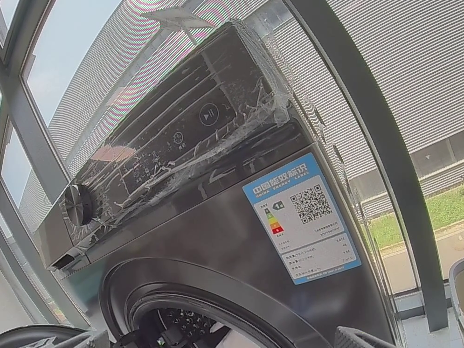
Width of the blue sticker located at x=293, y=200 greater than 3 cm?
yes
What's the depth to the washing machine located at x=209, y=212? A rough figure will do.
24 cm
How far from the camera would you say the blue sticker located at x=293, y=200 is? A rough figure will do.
20 cm
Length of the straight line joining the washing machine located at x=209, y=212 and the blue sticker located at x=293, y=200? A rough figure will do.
8 cm
